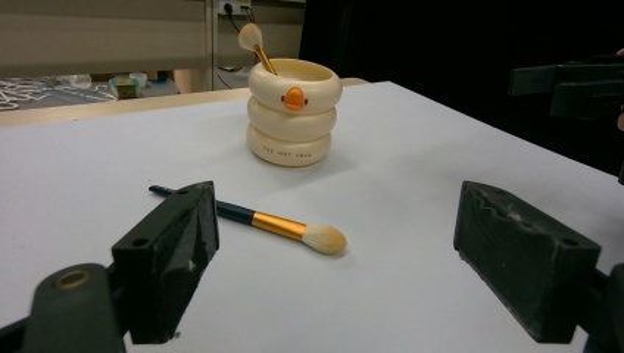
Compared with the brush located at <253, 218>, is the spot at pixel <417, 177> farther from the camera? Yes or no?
Yes.
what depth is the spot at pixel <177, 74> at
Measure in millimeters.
About 2086 millimeters.
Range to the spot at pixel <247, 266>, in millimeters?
About 244 millimeters.
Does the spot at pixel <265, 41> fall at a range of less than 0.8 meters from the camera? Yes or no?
No.
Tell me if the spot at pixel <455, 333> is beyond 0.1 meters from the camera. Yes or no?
Yes.
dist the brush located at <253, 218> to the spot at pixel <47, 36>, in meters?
About 1.482 meters.
